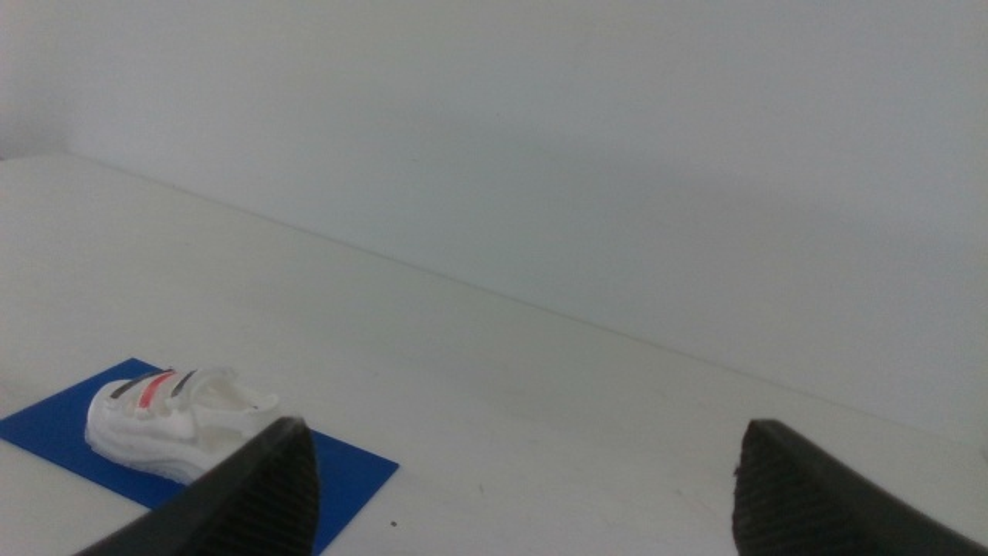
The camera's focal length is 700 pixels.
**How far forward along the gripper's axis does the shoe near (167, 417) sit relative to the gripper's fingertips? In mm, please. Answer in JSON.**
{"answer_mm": 206}

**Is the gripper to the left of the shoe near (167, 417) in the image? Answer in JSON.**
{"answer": false}

